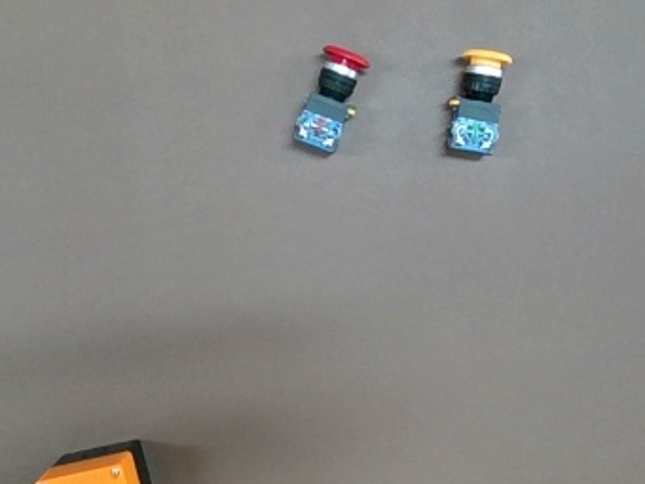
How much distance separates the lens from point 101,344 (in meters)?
0.613

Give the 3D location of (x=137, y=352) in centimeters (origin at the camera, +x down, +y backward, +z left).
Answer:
(9.3, -61.3, 15.6)

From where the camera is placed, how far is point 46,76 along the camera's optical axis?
23.56 inches

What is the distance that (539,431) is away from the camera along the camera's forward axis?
2.021 ft

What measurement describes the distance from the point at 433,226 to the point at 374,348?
112 mm

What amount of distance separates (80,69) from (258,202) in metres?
0.178

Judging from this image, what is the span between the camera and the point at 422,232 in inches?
23.85

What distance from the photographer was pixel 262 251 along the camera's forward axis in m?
0.607

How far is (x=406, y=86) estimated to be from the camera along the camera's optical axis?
598 mm

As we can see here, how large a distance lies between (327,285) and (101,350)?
19.8 centimetres

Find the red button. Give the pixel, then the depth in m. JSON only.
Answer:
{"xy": [334, 95], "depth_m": 0.580}

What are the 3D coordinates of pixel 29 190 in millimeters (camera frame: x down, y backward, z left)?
(-42, -604, 241)

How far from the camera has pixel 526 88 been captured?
59.8 centimetres

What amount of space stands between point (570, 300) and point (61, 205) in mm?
428

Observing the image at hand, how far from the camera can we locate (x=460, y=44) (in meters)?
0.596
